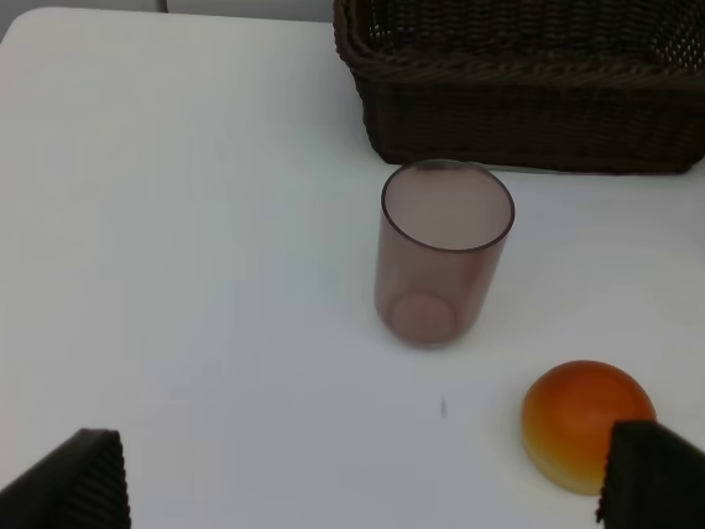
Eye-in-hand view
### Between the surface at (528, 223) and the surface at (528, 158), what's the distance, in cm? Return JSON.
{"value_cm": 4.9}

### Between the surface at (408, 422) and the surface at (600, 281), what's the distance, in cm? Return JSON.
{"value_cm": 17.1}

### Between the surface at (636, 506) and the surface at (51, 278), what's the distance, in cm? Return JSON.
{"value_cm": 44.1}

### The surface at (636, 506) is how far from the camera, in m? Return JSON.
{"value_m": 0.099}

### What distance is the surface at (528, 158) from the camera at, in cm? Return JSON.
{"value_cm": 54.7}

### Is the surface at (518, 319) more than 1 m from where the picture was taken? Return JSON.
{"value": false}

